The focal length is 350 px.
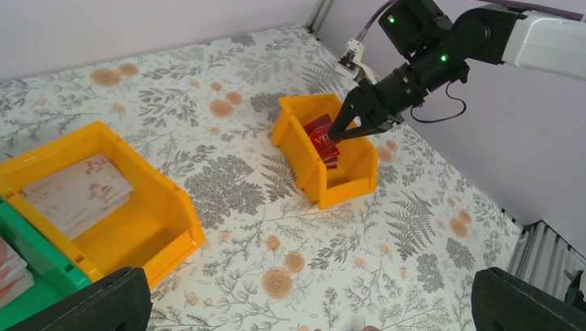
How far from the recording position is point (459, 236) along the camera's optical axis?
0.628 meters

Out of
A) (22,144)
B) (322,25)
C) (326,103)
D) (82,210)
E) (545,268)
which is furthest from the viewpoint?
(322,25)

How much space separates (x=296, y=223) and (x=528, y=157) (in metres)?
0.549

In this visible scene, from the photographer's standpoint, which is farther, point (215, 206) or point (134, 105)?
point (134, 105)

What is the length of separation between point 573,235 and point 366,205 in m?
0.510

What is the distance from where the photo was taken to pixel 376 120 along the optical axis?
47.6 centimetres

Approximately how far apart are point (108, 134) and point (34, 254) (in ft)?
0.463

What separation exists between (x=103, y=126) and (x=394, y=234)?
44.9 cm

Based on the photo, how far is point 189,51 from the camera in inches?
25.58

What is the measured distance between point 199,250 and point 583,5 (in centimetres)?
73.0

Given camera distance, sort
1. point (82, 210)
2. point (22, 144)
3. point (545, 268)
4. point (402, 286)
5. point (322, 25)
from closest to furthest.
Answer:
point (82, 210) < point (22, 144) < point (402, 286) < point (545, 268) < point (322, 25)

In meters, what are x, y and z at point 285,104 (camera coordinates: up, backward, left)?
(0.096, -0.544, 0.012)

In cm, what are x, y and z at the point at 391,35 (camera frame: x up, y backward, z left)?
(17.7, -46.3, -13.5)

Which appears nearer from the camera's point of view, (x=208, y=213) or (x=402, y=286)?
(x=208, y=213)

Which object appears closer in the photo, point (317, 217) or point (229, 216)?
point (229, 216)

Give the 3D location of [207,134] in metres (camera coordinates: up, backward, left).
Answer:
(0.048, -0.549, 0.134)

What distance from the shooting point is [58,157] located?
0.373 metres

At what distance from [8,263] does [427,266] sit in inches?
21.08

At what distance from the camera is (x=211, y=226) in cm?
46.1

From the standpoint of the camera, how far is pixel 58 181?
37.8 cm

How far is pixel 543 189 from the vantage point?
0.723m

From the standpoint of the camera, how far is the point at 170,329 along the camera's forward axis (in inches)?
14.70

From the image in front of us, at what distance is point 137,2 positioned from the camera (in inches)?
20.61
